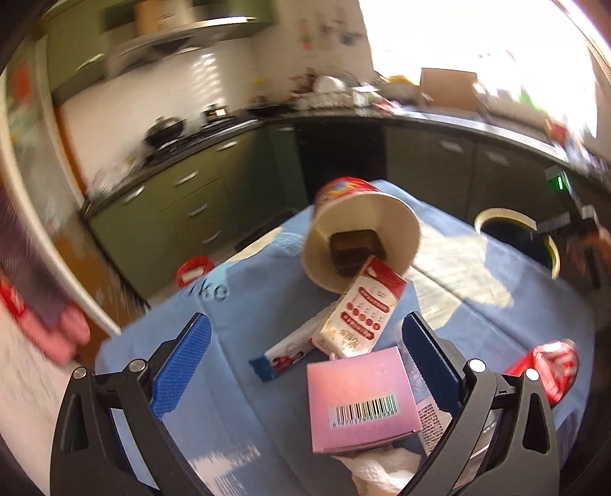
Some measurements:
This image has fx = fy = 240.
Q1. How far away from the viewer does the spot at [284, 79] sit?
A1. 1553 mm

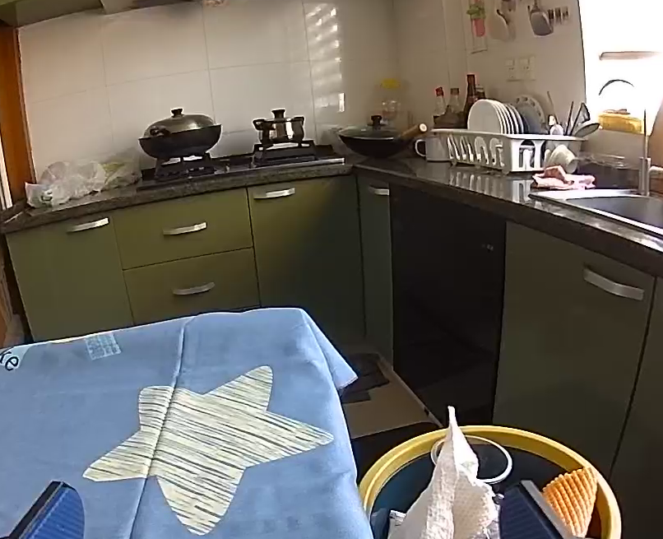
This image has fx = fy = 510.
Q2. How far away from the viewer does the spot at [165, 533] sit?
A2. 303 mm

